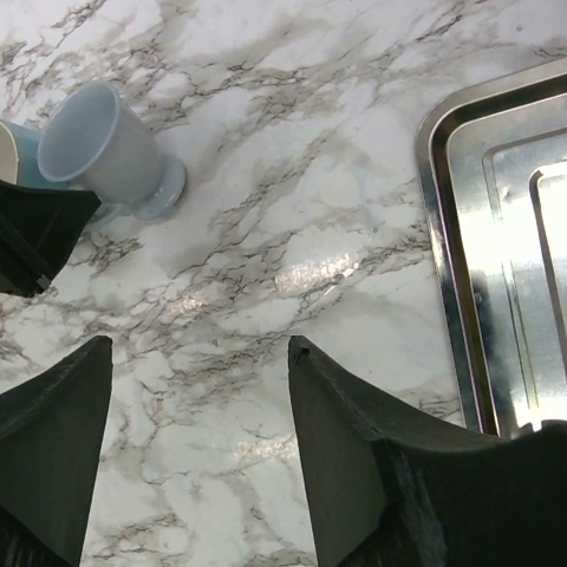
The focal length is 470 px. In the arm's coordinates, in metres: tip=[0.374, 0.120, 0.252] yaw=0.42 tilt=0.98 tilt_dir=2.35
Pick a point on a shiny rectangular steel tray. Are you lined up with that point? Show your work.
Shiny rectangular steel tray: pixel (504, 148)
Going straight down, the gripper lands at: (354, 315)
Error right in the image: about 0.103 m
Error up in the image: about 0.112 m
Image right, in the arm's axes = (cos(yaw), sin(yaw)) = (cos(0.42), sin(0.42)) = (0.913, 0.408)
Image up, in the arm's axes = (-sin(yaw), cos(yaw)) = (-0.408, 0.913)
Move = error right * image right + error up * image up = 0.103 * (0.913, 0.408) + 0.112 * (-0.408, 0.913) = (0.048, 0.144) m
New position = tip + move = (0.374, 0.120) + (0.048, 0.144) = (0.422, 0.264) m
Distance to move = sqrt(0.048^2 + 0.144^2) = 0.152 m
Lined up (within 0.02 m)? 0.152 >= 0.02, so no
